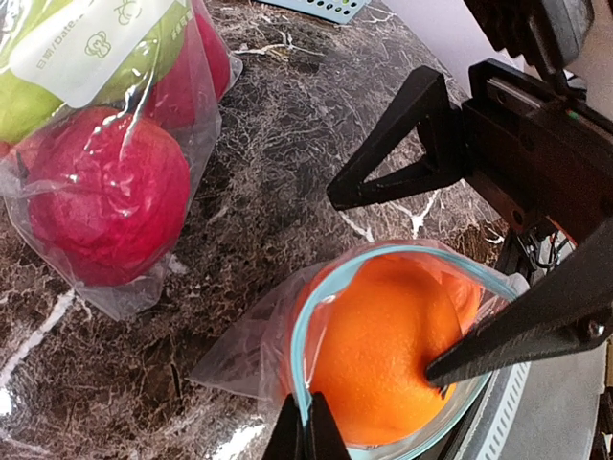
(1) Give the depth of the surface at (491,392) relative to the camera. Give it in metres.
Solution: Roughly 0.253 m from the viewpoint.
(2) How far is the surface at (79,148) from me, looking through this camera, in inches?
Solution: It's about 3.5 in away.
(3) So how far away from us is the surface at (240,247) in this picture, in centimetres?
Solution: About 19.3 cm from the camera.
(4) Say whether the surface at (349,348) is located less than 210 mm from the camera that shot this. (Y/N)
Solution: Y
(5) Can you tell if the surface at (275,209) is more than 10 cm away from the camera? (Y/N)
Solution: Y
